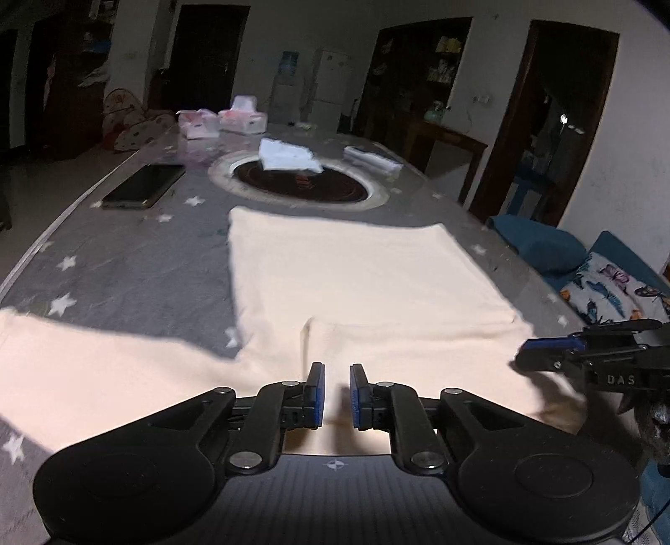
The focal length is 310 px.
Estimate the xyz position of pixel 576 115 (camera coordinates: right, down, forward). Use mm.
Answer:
(2912, -2179, 2447)

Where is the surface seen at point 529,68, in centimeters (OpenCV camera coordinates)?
(151.3, -177.3, 159.7)

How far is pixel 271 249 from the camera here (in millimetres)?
287

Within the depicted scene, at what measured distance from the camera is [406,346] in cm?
22.9

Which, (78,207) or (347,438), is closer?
(347,438)

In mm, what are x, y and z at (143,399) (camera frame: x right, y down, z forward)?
(-109, 59, 143)

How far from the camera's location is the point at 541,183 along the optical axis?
2710 mm

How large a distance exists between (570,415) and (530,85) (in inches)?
105.66

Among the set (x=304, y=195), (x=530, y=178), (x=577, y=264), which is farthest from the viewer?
(x=530, y=178)

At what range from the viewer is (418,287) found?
300mm

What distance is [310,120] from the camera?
13.239 ft

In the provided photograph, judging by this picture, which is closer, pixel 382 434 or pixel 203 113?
pixel 382 434

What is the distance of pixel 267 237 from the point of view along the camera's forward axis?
0.991 feet

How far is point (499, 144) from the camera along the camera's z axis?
2061 mm

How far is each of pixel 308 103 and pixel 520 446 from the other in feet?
15.846

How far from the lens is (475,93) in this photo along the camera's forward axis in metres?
2.206

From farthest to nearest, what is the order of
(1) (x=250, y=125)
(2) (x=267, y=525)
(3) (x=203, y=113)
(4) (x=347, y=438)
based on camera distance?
(1) (x=250, y=125) > (3) (x=203, y=113) > (4) (x=347, y=438) > (2) (x=267, y=525)

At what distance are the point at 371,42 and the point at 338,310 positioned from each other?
5335mm

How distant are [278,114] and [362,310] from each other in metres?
4.846

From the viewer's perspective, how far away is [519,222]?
47.98 inches

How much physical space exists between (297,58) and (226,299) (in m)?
4.950

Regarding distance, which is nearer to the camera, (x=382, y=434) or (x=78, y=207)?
(x=382, y=434)

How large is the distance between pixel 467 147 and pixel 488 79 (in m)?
0.759
